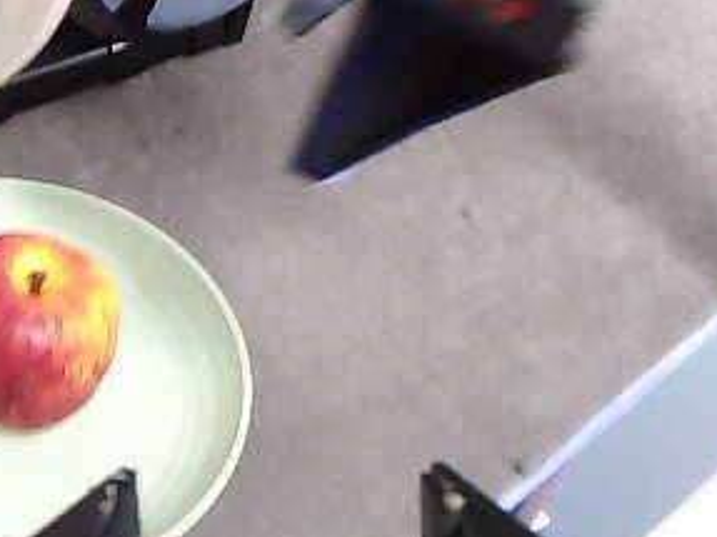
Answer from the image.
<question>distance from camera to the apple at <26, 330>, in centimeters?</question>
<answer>41.2</answer>
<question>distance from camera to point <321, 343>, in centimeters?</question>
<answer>54.2</answer>
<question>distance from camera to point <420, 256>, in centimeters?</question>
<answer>60.3</answer>
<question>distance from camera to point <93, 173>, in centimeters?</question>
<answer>56.7</answer>
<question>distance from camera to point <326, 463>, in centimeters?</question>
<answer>49.9</answer>
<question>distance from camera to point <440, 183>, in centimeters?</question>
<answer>64.7</answer>
